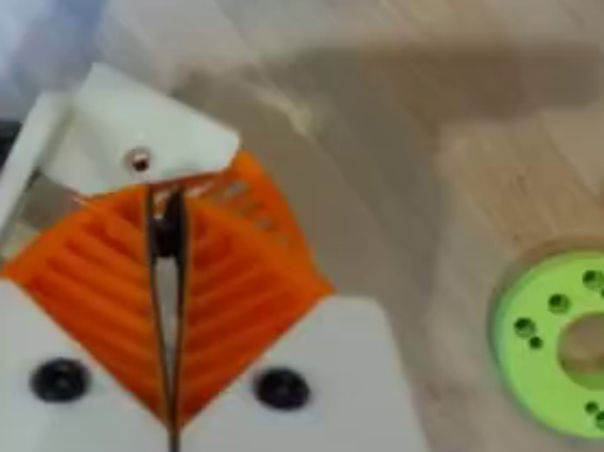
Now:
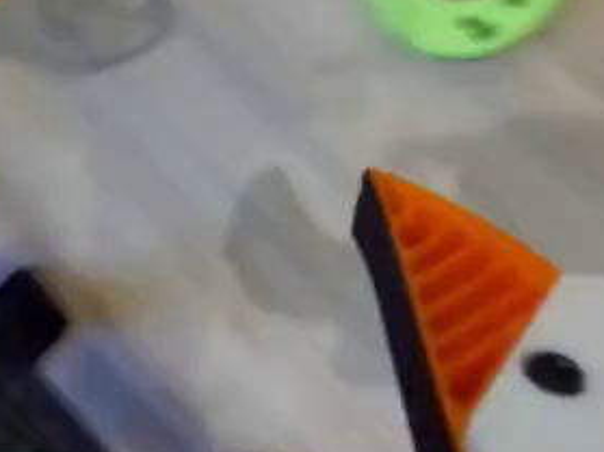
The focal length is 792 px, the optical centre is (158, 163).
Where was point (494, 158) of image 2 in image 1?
out of view
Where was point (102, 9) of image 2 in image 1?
hidden
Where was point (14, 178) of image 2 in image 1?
hidden
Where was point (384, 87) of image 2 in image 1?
[481, 426]
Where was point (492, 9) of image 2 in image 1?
out of view
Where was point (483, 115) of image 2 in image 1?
out of view
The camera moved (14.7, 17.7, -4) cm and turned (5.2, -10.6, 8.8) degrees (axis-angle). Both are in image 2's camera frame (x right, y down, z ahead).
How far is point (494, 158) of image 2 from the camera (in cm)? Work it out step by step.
Same point in image 1: out of view, so can't triangulate
Estimated depth ~ 38.1 cm
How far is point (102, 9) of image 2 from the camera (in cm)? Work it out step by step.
Same point in image 1: hidden, so can't triangulate
Estimated depth ~ 44.8 cm
